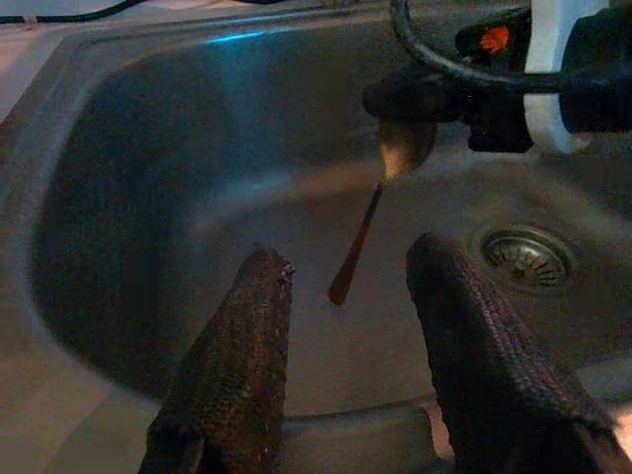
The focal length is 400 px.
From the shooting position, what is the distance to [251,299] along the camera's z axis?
0.08m

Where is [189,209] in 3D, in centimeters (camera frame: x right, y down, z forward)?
(-12.3, -2.7, 37.9)

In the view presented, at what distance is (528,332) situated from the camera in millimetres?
66

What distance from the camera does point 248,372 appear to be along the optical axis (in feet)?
0.20

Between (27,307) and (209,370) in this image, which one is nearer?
(209,370)

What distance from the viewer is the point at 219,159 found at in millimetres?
394

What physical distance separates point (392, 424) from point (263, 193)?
1.175 feet

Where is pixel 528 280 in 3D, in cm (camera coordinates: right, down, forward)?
(21.3, 4.3, 39.4)

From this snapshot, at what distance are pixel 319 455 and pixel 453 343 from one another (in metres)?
0.04

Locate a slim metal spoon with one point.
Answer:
(366, 213)

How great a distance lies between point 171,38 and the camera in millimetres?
341

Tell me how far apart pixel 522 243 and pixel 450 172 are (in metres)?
0.12

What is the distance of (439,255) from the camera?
3.48 inches

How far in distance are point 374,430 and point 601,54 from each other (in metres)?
0.15

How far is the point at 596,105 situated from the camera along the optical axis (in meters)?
0.14

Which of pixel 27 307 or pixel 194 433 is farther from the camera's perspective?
pixel 27 307

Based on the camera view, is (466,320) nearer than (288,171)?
Yes

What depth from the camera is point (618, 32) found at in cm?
13.6
